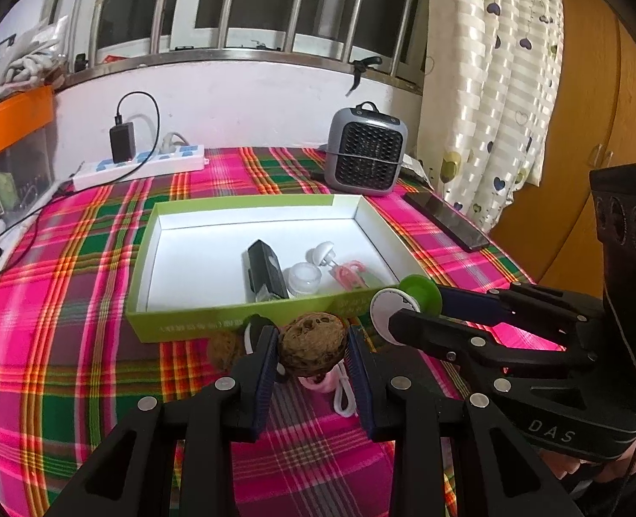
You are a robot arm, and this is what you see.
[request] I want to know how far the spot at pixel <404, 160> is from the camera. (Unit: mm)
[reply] Roughly 498 millimeters from the viewpoint.
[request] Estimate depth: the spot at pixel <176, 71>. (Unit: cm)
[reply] About 35.8 centimeters.
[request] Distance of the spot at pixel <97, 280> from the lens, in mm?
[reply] Roughly 187 millimeters.
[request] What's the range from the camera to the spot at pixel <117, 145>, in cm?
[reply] Looks like 31.8 centimeters.
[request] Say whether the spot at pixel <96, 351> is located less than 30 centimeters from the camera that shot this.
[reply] Yes
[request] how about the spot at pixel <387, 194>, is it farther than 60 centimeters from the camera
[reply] No
